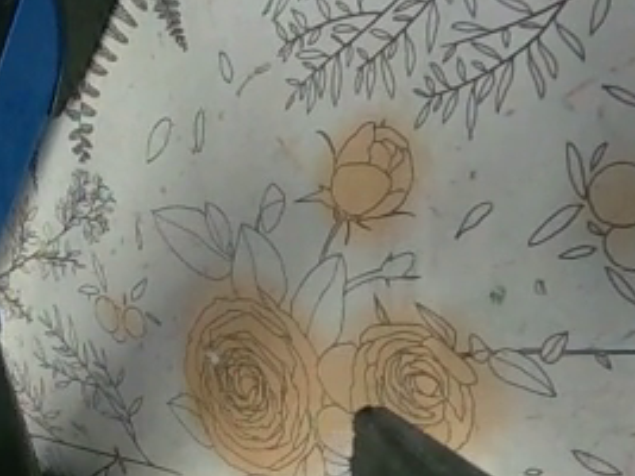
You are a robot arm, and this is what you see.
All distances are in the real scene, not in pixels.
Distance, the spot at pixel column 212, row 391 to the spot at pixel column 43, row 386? around 7 centimetres
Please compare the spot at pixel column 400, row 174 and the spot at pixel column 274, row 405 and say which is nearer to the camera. the spot at pixel column 400, row 174
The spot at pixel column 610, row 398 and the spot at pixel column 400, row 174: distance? around 5 centimetres
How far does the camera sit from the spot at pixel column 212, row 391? around 21 centimetres
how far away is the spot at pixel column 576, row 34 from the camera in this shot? around 15 centimetres
